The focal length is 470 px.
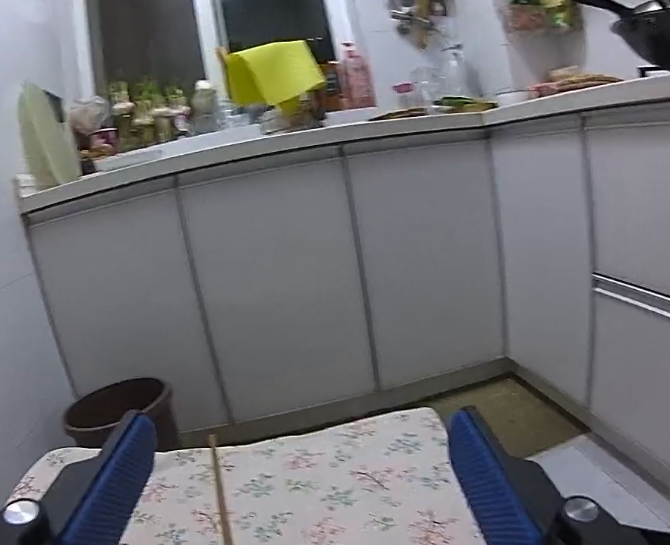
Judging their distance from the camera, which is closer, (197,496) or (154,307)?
(197,496)

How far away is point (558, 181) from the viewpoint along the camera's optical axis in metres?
0.921

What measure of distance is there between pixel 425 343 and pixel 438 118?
1.928 ft

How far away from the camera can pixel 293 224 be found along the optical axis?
1.099 metres

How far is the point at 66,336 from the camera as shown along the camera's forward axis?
1.026 m

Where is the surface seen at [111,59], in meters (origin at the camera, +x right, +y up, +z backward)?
(-0.845, 0.836, -1.524)

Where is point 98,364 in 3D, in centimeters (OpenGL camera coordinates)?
(-59.3, -22.9, -105.4)

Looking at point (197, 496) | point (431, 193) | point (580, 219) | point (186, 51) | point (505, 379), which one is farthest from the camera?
point (186, 51)

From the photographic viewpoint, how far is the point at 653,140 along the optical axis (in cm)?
62.7

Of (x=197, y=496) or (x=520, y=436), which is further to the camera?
(x=520, y=436)

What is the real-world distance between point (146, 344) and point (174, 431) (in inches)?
10.02

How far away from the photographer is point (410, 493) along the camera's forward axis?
0.490 metres

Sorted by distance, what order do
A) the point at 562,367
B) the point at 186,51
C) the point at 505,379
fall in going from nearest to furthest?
the point at 562,367 → the point at 505,379 → the point at 186,51

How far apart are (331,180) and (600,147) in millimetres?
613

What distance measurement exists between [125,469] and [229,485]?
51.4 cm

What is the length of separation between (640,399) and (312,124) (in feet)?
3.954

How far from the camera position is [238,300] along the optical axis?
1104mm

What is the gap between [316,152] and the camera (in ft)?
3.548

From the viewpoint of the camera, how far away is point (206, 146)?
154.9cm

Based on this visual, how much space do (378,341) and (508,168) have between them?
1.826 feet

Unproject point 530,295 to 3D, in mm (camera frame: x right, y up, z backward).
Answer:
(500, -55, -1121)

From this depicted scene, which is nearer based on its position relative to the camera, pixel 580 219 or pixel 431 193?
pixel 580 219

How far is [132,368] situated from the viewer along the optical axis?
1.075 metres
